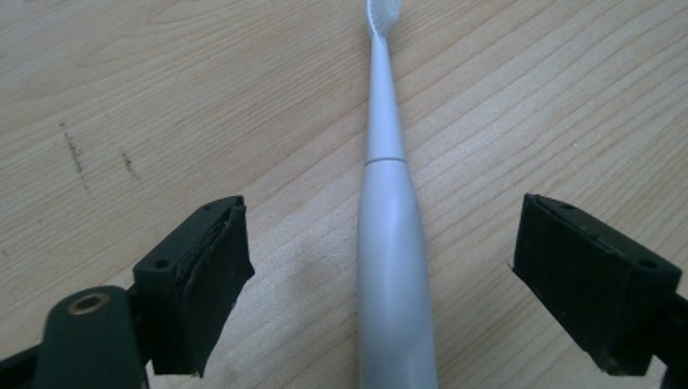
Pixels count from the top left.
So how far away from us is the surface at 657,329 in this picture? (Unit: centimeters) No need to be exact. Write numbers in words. Six centimetres
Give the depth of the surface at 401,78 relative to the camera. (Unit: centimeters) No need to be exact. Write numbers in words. Sixteen centimetres
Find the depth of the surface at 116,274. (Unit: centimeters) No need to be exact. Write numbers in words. Fourteen centimetres
